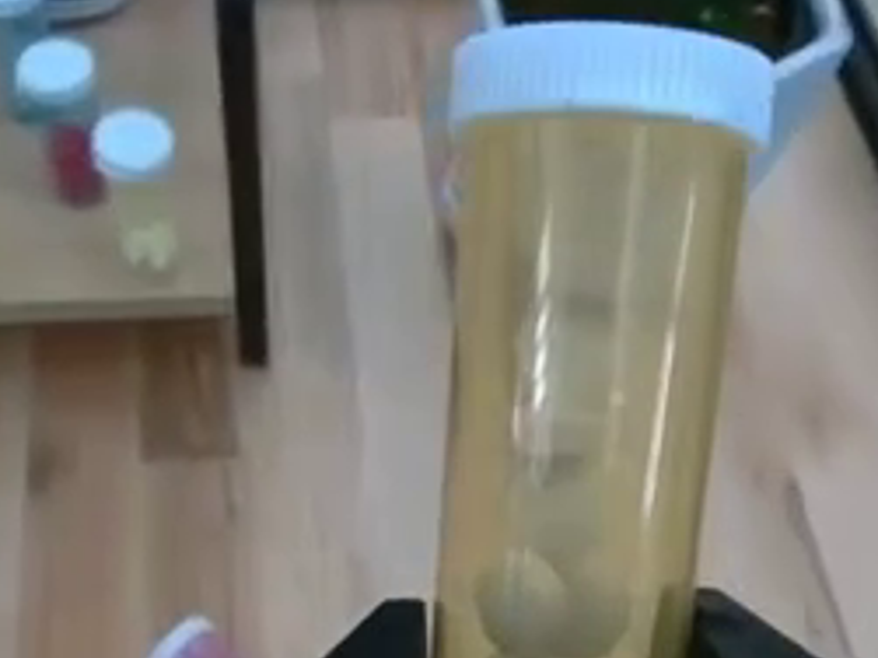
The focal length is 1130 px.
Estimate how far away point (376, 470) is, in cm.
44.9
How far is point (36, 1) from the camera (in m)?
0.422
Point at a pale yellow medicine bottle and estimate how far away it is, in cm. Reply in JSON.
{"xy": [610, 113], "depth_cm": 9.0}
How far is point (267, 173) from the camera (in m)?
0.523
